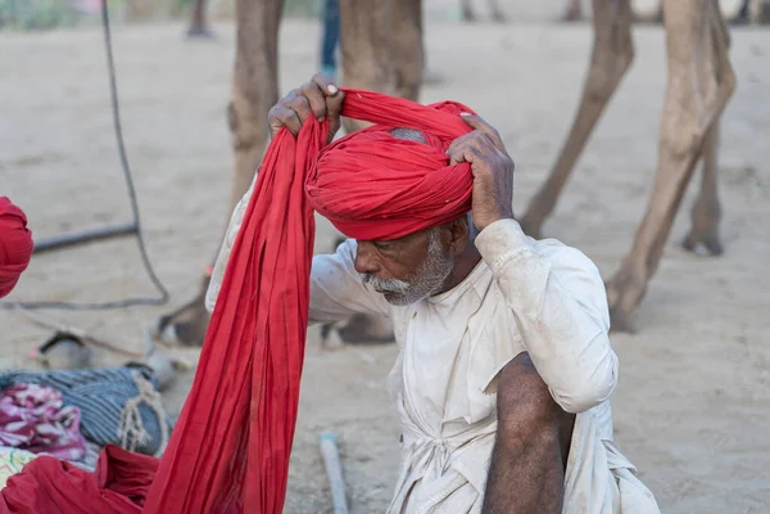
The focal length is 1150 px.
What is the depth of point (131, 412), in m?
3.15
